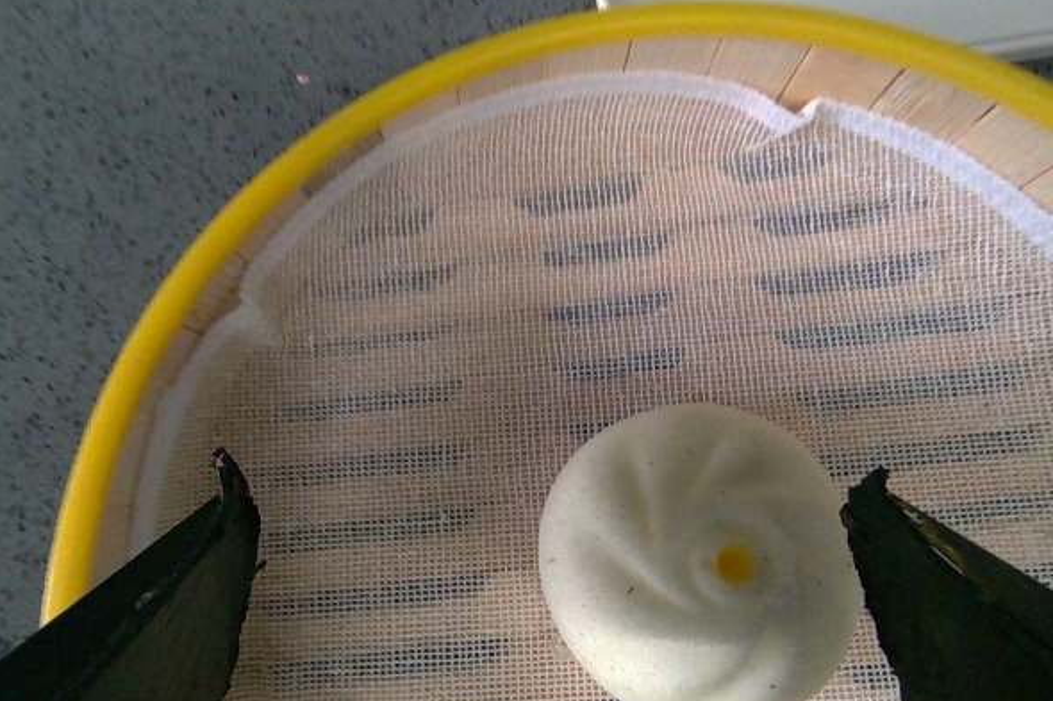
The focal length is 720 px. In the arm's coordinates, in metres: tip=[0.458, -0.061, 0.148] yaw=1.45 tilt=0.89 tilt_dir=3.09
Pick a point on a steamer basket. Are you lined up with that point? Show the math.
Steamer basket: pixel (773, 213)
Going straight down, the gripper lands at: (541, 530)
Error right in the picture ≈ 0.053 m
Error up in the picture ≈ 0.071 m
Picture right, in the arm's axes = (cos(yaw), sin(yaw)) = (cos(1.45), sin(1.45)) = (0.121, 0.993)
Picture up, in the arm's axes = (-sin(yaw), cos(yaw)) = (-0.993, 0.121)
Move = error right * picture right + error up * picture up = 0.053 * (0.121, 0.993) + 0.071 * (-0.993, 0.121) = (-0.064, 0.061) m
Goal = tip + move = (0.458, -0.061) + (-0.064, 0.061) = (0.394, 0.000) m
Length of the move = sqrt((-0.064)^2 + 0.061^2) = 0.088 m
Lined up (within 0.02 m)? 0.088 >= 0.02, so no
